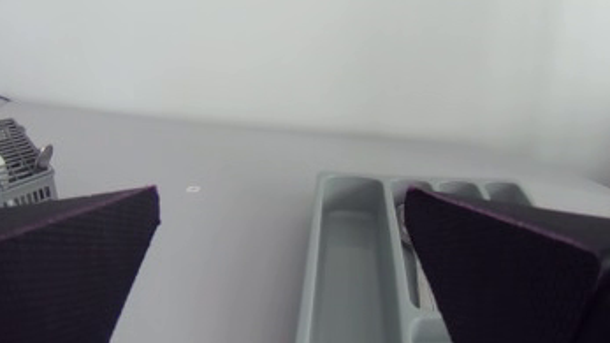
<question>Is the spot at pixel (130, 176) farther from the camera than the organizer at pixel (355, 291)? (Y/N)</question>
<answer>Y</answer>
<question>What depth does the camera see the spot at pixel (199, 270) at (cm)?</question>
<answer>42.5</answer>
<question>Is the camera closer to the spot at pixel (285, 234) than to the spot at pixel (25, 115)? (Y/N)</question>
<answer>Y</answer>
